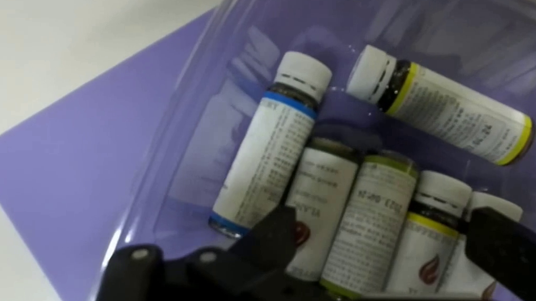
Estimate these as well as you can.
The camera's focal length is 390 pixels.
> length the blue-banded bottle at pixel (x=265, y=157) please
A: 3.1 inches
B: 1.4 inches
A: 3.1 inches
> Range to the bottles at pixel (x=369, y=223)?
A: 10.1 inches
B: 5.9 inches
B: 5.9 inches
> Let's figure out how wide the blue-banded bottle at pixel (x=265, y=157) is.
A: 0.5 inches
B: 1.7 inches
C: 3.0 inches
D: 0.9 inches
D: 0.9 inches
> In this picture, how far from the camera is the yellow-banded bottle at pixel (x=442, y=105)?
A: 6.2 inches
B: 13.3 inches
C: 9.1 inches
A: 6.2 inches
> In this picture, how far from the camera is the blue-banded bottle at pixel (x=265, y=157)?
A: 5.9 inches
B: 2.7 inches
A: 5.9 inches
